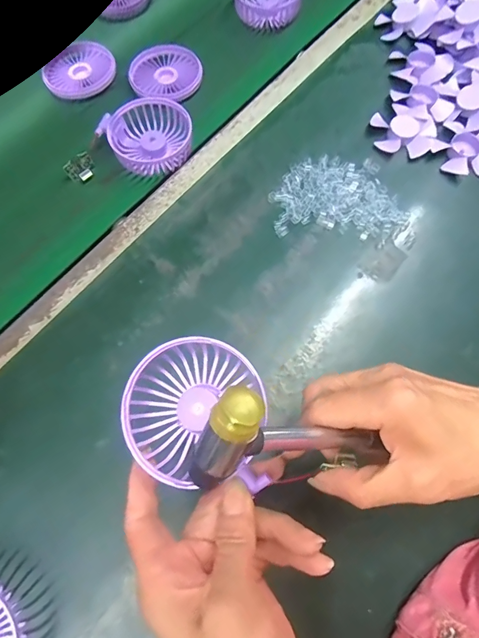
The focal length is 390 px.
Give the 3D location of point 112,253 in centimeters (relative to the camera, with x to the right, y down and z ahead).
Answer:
(-12.7, -6.5, 39.3)

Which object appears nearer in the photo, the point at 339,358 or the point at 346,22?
the point at 339,358

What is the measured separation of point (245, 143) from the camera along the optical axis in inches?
17.22

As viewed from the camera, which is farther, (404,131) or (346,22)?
(346,22)

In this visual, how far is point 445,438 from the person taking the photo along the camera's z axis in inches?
7.91

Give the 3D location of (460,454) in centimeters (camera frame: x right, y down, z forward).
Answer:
(11.3, 6.9, 20.0)

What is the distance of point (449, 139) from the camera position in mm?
427

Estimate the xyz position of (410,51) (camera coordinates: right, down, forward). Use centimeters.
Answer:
(20.6, -32.3, 47.5)

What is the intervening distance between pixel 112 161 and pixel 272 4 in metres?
0.306

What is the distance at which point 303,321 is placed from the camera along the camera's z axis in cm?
36.5

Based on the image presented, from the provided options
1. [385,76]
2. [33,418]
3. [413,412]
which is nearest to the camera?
[413,412]

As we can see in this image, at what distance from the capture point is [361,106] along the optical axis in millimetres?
453

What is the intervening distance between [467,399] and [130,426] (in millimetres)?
195

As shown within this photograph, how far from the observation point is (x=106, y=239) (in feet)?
1.313

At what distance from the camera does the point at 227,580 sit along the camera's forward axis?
0.625 ft

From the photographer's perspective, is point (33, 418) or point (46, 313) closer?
point (33, 418)

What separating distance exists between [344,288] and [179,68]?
345 millimetres

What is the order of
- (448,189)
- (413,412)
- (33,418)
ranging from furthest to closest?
(448,189) > (33,418) > (413,412)

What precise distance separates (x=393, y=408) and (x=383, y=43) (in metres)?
0.493

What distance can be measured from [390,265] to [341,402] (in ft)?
0.697

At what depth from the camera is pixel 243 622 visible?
7.09 inches

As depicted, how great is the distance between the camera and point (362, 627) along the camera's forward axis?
286 millimetres

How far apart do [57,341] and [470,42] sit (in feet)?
1.813
